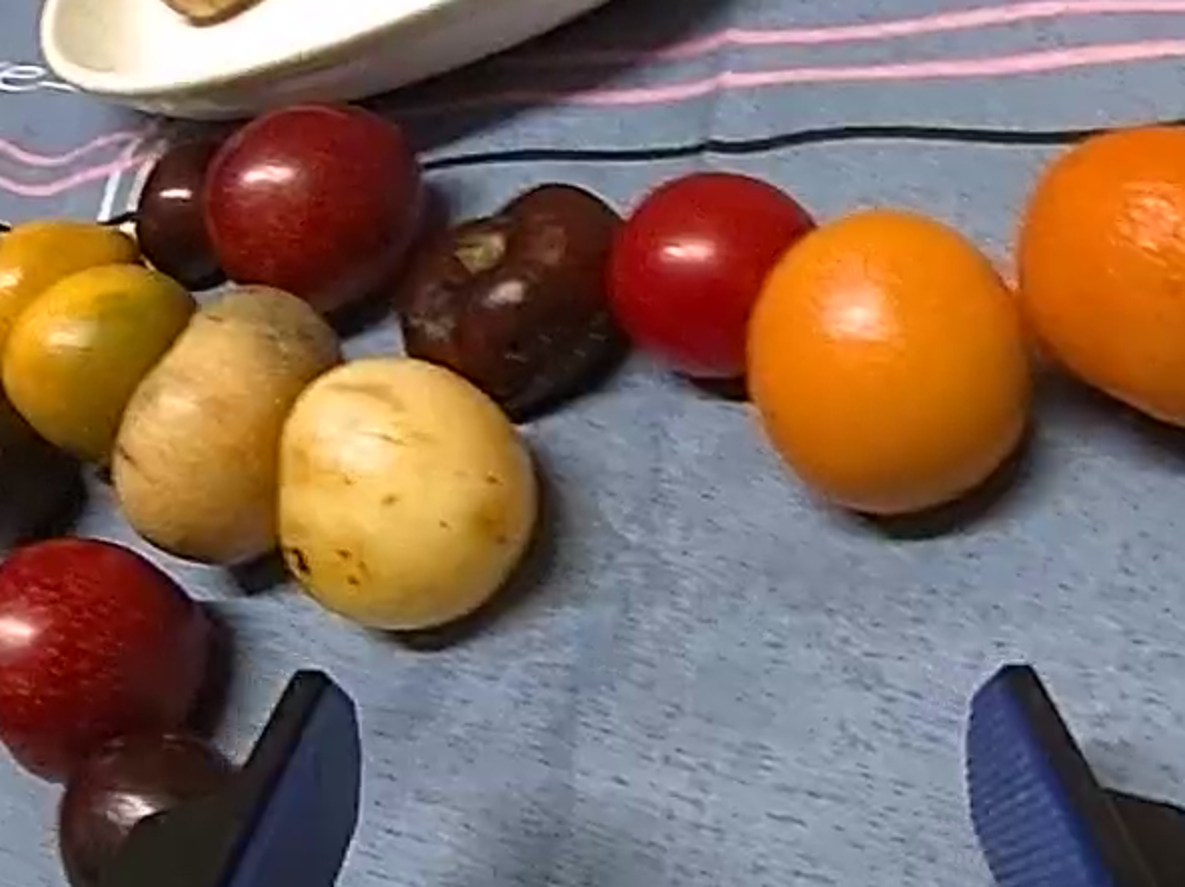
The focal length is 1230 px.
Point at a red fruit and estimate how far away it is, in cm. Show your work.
Pixel: (702, 244)
Edges: (655, 355), (742, 175)
Size in pixels = sqrt((742 - 655)^2 + (355 - 175)^2) = 200 px
True size: about 3.0 cm
Depth = focal length * true size / size in pixels = 1230 * 3.0 / 200 = 18.4 cm
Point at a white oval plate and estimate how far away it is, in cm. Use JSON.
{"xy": [412, 10], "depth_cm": 22.6}
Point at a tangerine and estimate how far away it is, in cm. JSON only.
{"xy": [1180, 262], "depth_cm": 13.3}
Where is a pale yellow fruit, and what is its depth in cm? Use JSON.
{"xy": [202, 434], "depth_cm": 17.4}
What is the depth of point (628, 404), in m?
0.194
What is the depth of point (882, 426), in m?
0.146
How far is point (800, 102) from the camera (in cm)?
22.5
